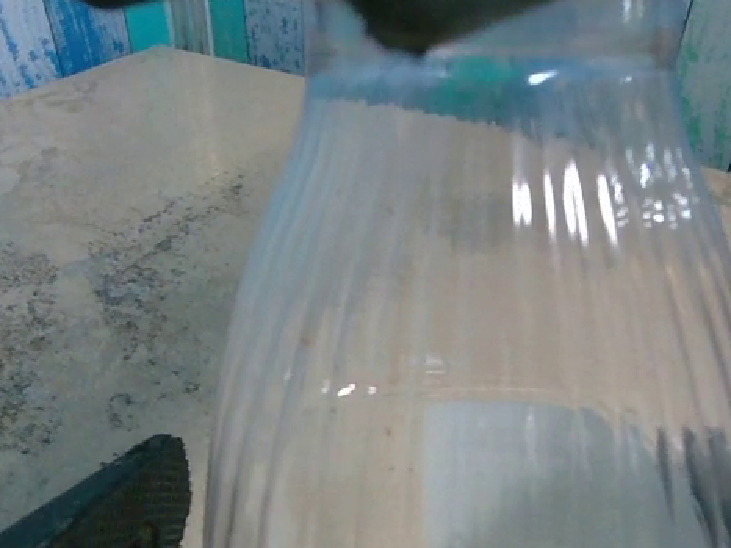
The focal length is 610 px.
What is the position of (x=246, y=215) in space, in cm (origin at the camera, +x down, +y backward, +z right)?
(-4.1, -43.1, -8.1)

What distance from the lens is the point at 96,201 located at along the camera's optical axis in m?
0.438

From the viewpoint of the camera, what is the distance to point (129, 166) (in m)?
0.480

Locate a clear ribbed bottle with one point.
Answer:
[498,345]

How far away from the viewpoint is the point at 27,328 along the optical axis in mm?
334

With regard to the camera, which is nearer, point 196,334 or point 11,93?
point 196,334

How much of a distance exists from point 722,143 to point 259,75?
48.0cm

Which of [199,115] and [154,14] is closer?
[199,115]

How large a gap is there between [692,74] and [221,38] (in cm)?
54.7

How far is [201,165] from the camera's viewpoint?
19.21 inches

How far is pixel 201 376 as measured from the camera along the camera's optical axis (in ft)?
1.015

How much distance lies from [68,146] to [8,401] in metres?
0.276

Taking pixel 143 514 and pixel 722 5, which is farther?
pixel 722 5

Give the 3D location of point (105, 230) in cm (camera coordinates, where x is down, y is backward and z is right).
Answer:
(-2.8, -40.9, -16.7)

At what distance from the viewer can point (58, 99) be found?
0.582m

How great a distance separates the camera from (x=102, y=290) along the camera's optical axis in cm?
36.0

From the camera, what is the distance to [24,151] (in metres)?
0.494

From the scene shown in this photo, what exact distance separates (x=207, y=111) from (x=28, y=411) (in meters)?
0.353
